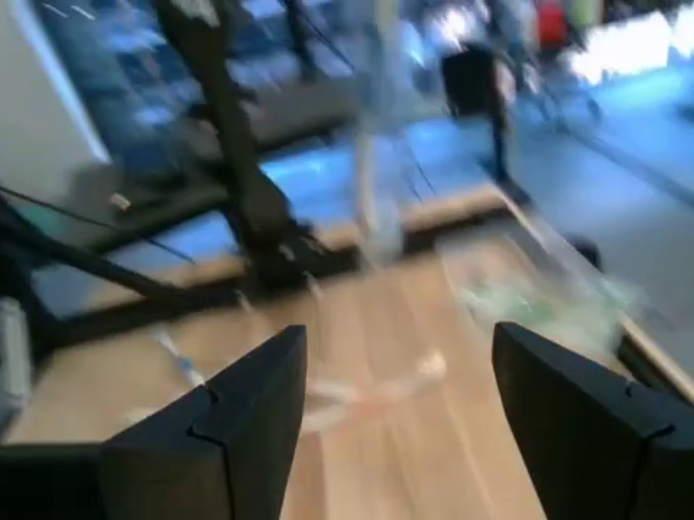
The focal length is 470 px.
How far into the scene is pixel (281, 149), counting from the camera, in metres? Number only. 1.01
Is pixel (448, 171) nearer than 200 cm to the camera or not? no
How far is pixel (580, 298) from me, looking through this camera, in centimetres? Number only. 46
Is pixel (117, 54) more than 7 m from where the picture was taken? no
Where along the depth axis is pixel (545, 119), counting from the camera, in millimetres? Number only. 3467
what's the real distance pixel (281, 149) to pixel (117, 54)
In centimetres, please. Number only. 300
